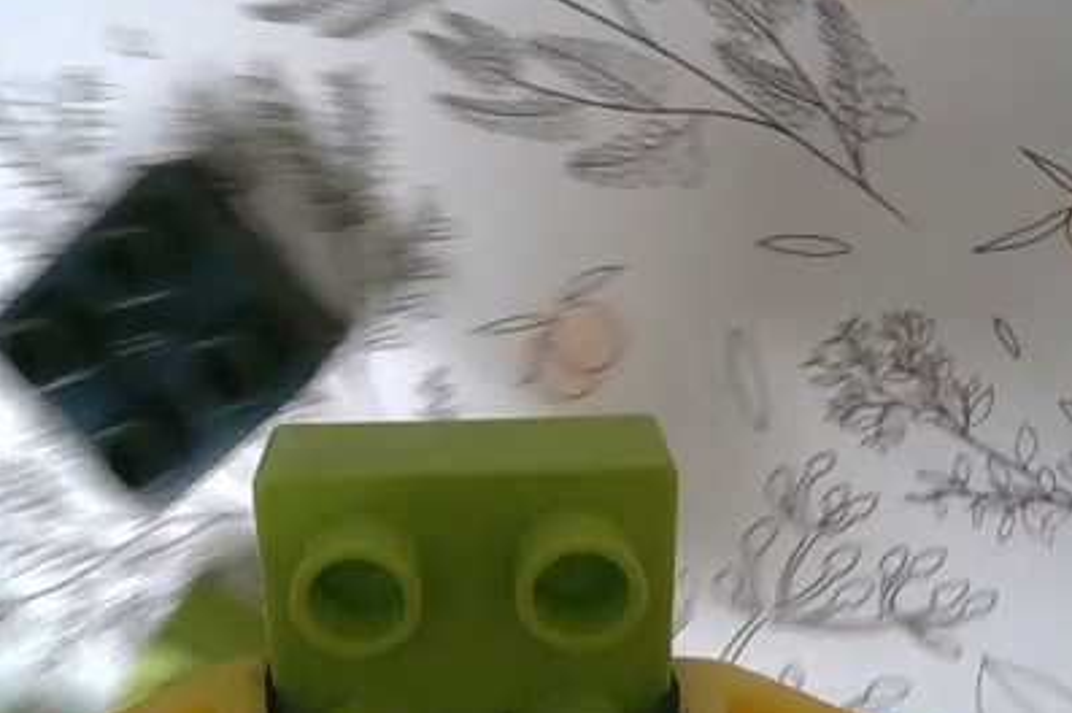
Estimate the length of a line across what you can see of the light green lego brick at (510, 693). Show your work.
True size ≈ 3.0 cm
Endpoints: (279, 699), (670, 690)
Size in the image = √((670 - 279)² + (699 - 690)²) = 391 px
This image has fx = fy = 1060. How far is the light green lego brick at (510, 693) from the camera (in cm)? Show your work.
Distance from the camera = focal length × true size / size in the image = 1060 × 3.0 / 391 = 8.1 cm
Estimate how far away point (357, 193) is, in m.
0.136
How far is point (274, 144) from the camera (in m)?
0.136
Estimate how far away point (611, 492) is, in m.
0.078
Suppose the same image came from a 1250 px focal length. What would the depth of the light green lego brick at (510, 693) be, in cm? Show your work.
Distance from the camera = focal length × true size / size in the image = 1250 × 3.0 / 391 = 9.6 cm
